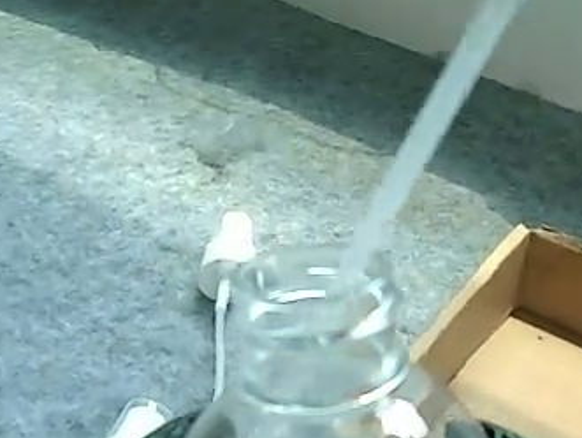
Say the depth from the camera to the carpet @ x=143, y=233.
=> roughly 360 millimetres
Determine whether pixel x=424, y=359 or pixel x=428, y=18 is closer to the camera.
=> pixel x=424, y=359
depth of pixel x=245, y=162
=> roughly 406 millimetres
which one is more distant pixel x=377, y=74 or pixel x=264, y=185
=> pixel x=377, y=74
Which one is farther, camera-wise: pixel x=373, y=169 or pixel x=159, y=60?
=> pixel x=159, y=60
